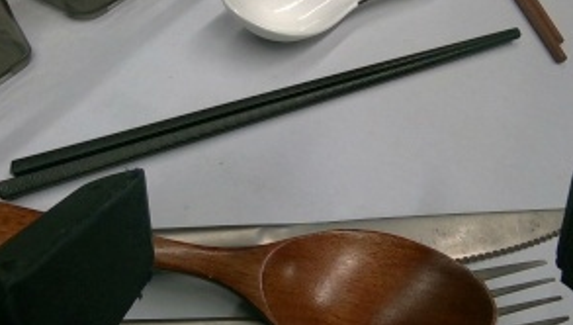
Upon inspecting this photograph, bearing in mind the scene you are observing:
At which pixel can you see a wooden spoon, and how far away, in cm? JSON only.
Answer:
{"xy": [343, 298], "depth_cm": 12.0}

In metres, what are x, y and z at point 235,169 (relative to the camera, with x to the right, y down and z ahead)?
(-0.019, 0.003, 0.160)

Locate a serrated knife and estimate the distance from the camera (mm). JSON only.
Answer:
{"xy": [489, 232], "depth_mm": 148}

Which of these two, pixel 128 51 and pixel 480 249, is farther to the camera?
pixel 128 51

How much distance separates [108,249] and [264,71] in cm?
13.1

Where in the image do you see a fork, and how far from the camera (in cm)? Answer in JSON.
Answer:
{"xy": [511, 308], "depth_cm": 13.3}

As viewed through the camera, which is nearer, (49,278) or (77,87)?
(49,278)

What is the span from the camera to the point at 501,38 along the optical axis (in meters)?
0.21

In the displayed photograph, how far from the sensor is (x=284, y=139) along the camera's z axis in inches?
6.69

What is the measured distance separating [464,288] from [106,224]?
95mm

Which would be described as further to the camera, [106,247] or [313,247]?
[313,247]

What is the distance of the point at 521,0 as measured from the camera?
236 millimetres

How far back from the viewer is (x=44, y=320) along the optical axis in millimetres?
62

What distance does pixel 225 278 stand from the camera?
4.72 inches

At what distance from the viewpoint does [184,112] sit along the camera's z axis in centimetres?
17.5

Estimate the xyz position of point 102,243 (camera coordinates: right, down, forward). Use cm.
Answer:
(-3.1, 1.4, 7.4)

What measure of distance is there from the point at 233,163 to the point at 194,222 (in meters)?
0.03

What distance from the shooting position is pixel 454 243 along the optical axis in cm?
14.4

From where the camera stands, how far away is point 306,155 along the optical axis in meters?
0.17

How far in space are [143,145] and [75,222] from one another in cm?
9.4
